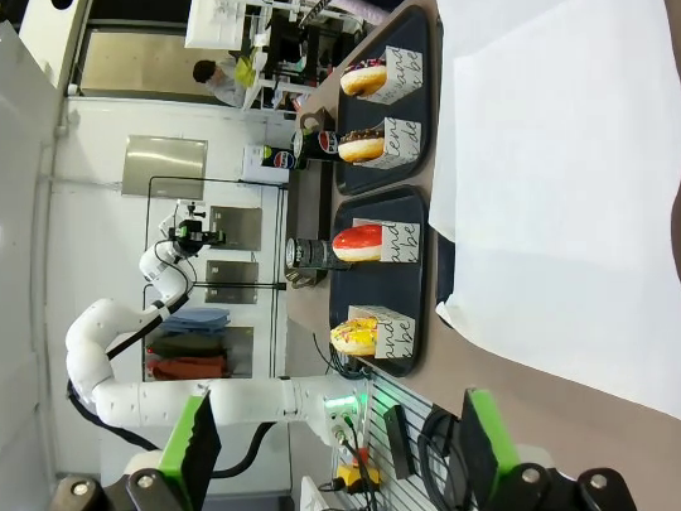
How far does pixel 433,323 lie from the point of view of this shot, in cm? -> 55.8 cm.
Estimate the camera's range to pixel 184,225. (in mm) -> 1149 mm.
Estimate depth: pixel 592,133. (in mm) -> 331 mm.
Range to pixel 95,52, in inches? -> 163.1 in.
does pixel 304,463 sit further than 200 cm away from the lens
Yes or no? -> Yes.
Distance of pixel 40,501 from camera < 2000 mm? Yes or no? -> No.
